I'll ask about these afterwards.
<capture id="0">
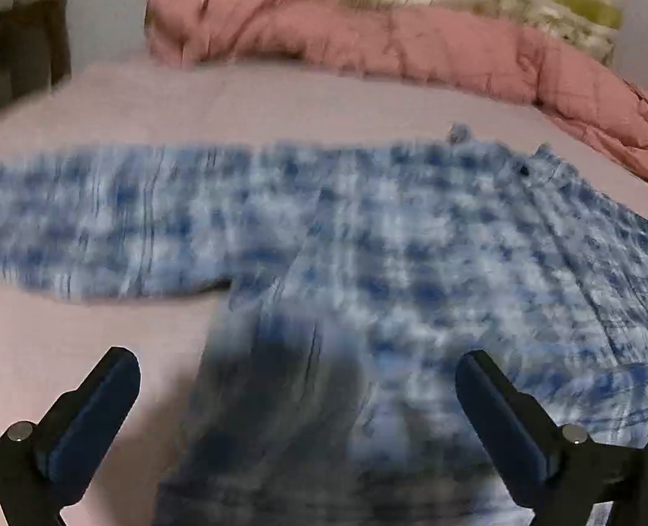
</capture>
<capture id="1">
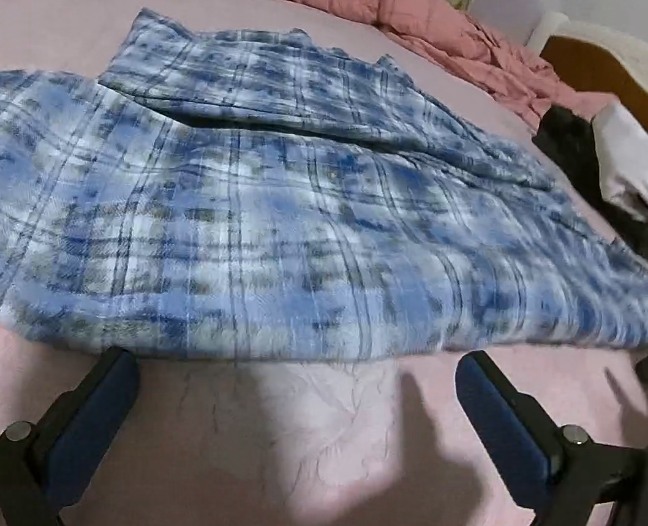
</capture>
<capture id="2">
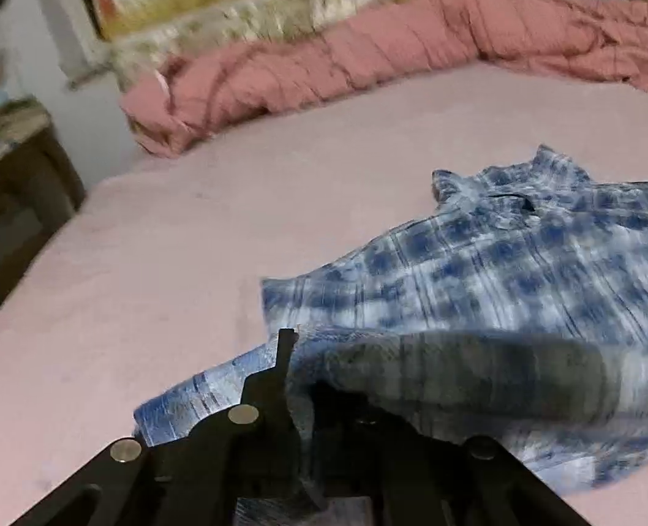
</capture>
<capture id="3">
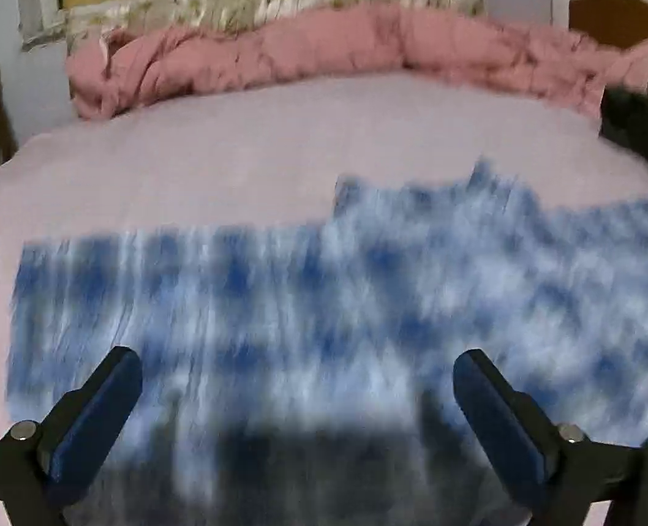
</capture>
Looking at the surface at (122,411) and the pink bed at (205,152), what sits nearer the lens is the surface at (122,411).
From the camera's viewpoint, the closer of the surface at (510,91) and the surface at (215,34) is the surface at (510,91).
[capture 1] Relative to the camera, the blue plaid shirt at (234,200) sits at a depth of 16.8 cm.
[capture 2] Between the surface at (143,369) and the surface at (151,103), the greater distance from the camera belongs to the surface at (151,103).
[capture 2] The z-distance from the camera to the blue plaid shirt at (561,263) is 26.9 cm.
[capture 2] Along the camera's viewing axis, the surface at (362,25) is 84.2 cm out.
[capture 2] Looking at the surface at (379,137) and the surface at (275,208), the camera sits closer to the surface at (275,208).
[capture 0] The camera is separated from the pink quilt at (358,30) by 73.3 cm.
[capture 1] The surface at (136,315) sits 11.4 cm from the camera.
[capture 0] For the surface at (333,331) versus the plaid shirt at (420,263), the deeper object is the plaid shirt at (420,263).
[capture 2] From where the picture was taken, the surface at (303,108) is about 85.8 cm away.
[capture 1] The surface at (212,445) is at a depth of 10.1 cm.
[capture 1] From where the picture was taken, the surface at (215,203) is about 16.1 cm away.
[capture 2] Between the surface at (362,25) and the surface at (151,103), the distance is 57.7 cm.
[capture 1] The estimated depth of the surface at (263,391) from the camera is 12.0 cm.
